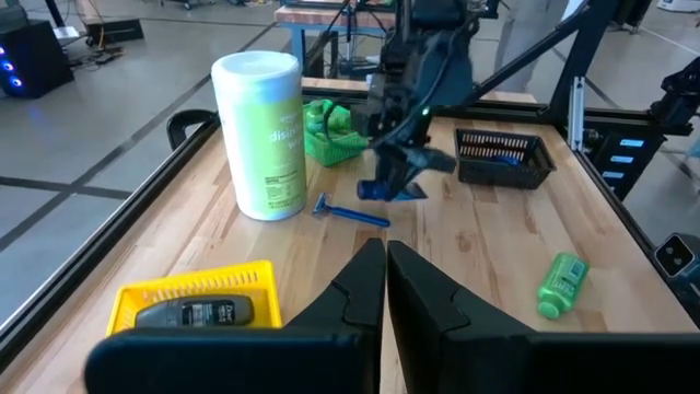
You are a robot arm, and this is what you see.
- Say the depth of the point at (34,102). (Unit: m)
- Roughly 2.85m.
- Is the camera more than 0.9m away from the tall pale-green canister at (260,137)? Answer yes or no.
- No.
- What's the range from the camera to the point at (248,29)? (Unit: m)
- Roughly 4.81m.
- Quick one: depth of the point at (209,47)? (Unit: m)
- Roughly 4.11m.
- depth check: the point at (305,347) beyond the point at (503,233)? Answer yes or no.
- No.
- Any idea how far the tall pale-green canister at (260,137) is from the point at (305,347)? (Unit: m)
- Roughly 0.42m.
